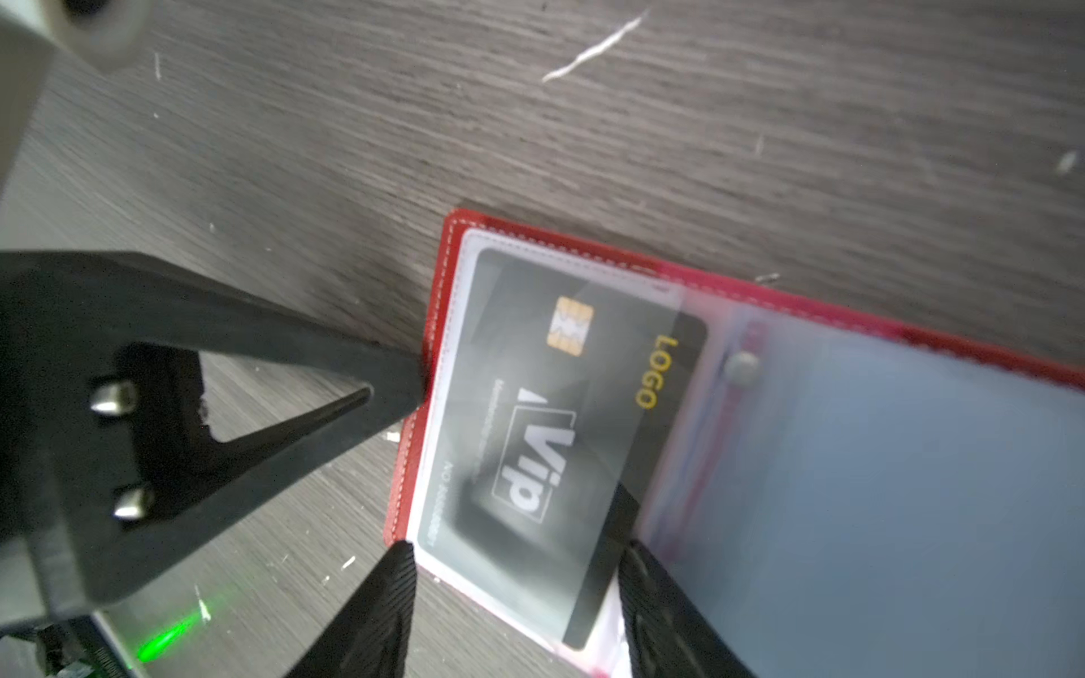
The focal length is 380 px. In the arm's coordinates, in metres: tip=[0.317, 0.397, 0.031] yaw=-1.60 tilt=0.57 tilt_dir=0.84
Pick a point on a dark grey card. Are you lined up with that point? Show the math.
Dark grey card: at (563, 421)
Where the gripper would land: (532, 557)
Gap right in the image ≈ 0.008 m
Gap up in the image ≈ 0.033 m
Image right, in the arm's axes = (cos(yaw), sin(yaw)) = (cos(-1.60), sin(-1.60)) = (-0.029, -1.000)
Image up, in the arm's axes = (-sin(yaw), cos(yaw)) = (1.000, -0.029)
Move = gap right × image right + gap up × image up = 0.008 × (-0.029, -1.000) + 0.033 × (1.000, -0.029) = (0.033, -0.009) m
Target = tip + move = (0.317, 0.397) + (0.033, -0.009) = (0.350, 0.388) m
Distance to move = √(0.033² + (-0.009)²) = 0.034 m
Lined up (within 0.02 m)? 0.034 ≥ 0.02, so no
